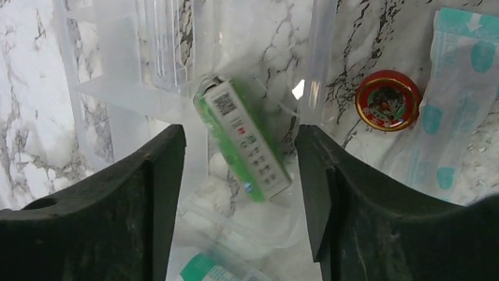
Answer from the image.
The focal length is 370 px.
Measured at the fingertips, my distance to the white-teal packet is 0.092 metres.
